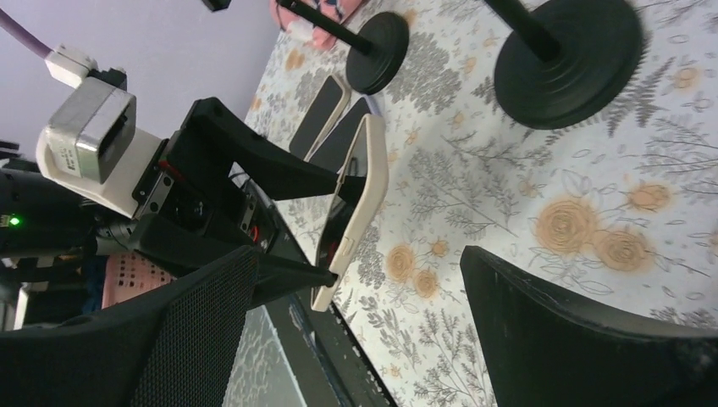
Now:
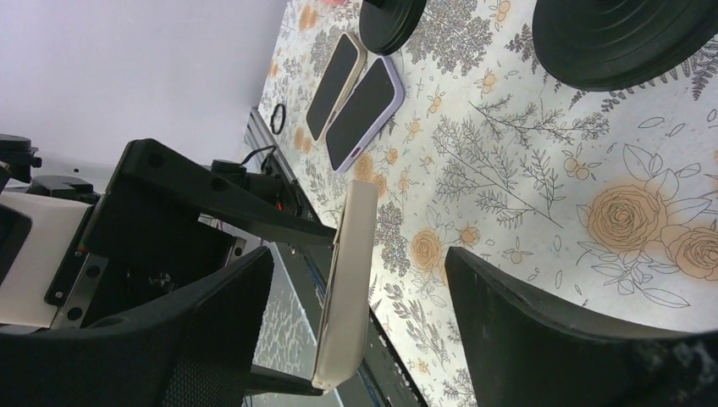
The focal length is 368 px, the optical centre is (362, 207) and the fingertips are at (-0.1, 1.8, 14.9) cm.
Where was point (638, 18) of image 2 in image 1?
[571, 75]
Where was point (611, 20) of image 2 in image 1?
[552, 76]
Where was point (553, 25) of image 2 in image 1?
[509, 77]
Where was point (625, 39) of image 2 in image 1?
[562, 90]
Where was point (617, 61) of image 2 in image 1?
[557, 106]
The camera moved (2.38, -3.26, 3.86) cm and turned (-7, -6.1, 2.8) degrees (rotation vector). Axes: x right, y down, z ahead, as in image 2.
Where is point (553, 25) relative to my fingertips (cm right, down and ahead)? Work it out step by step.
Match in image 1: (509, 77)
Lens distortion: small, but the shift is too small to rely on once the turn is undone
Depth by eye ≈ 25.1 cm
Right of the camera ≈ 13.2 cm
Down from the camera ≈ -12.6 cm
From the fingertips = (right, down, depth) - fingertips = (13.2, -12.6, 25.1) - (-0.1, 1.8, 14.9) = (13.3, -14.4, 10.2) cm
Would the fingertips close on that exact spot? no
